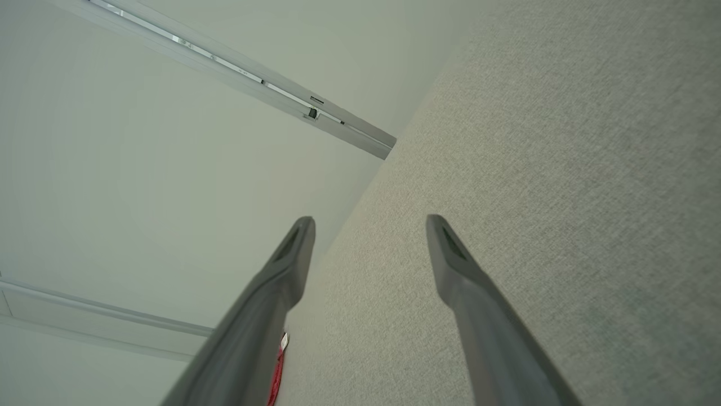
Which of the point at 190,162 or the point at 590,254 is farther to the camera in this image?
the point at 190,162

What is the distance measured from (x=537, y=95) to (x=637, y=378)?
0.612 feet

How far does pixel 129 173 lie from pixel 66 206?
0.22 m

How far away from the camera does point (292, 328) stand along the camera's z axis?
0.54 meters

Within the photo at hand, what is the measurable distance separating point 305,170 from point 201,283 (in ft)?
1.77

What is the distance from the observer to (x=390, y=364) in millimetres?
242

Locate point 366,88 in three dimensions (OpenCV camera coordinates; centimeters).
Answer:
(1.7, -27.1, 66.6)

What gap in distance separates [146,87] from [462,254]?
0.77 meters

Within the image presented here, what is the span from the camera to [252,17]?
56.1 cm

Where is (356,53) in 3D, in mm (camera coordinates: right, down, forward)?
(-5, -333, 623)

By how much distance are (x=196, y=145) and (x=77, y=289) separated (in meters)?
0.68

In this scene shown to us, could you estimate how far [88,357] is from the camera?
36.45 inches

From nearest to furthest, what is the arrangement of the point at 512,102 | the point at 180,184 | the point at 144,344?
the point at 512,102, the point at 180,184, the point at 144,344

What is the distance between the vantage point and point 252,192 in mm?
771

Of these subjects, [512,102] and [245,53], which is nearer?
[512,102]

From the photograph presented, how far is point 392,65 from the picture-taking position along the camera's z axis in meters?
0.64

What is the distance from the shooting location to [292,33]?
58.8 centimetres

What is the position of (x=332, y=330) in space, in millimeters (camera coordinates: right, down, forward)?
(-36, 173, 369)

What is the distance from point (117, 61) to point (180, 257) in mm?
549

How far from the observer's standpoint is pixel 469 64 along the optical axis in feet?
1.05

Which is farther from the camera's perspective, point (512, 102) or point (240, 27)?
point (240, 27)

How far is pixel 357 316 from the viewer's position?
1.060ft

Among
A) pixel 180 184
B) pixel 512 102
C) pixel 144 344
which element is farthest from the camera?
pixel 144 344
